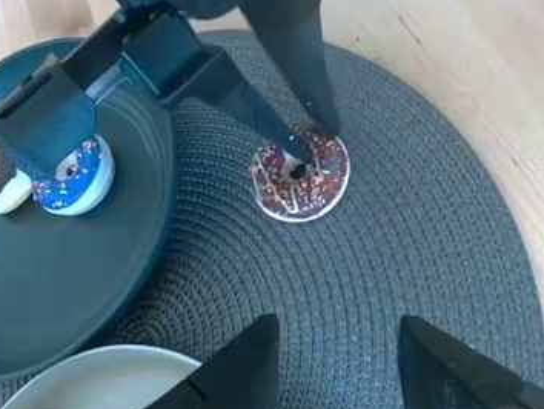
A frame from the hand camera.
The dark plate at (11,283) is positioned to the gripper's left.
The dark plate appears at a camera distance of 11 inches.
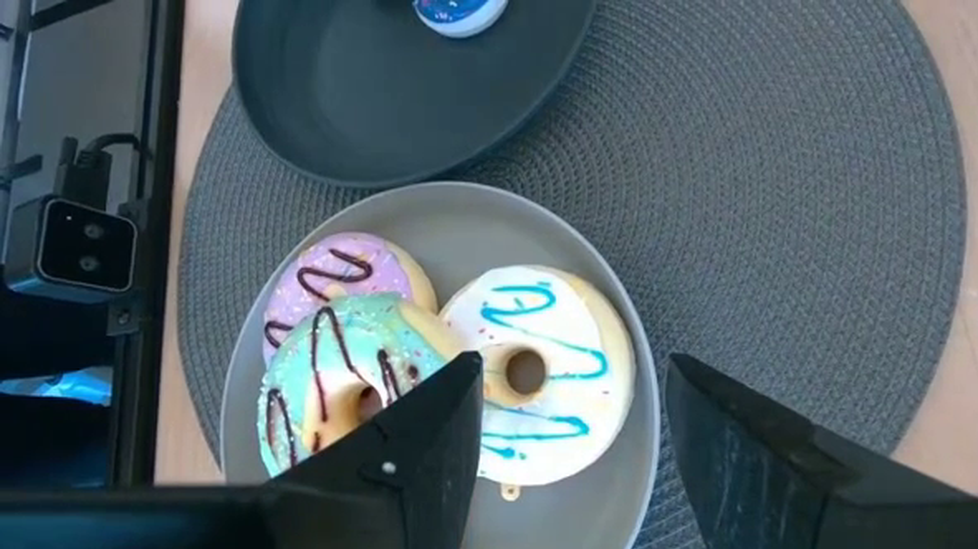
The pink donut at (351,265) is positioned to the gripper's left.
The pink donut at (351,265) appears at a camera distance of 9 inches.
